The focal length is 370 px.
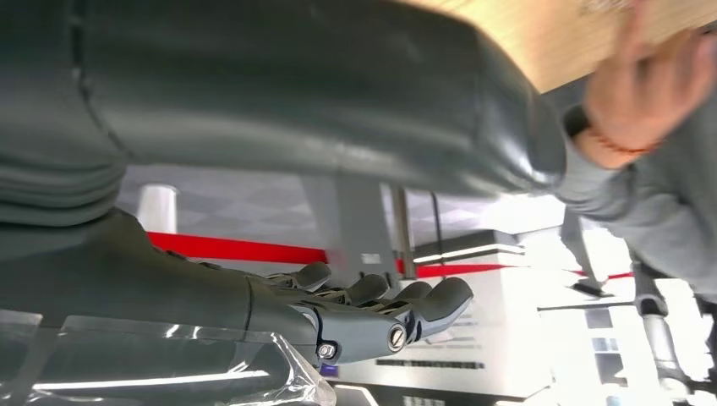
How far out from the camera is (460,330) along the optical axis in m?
5.535

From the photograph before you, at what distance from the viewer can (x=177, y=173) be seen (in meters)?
2.669
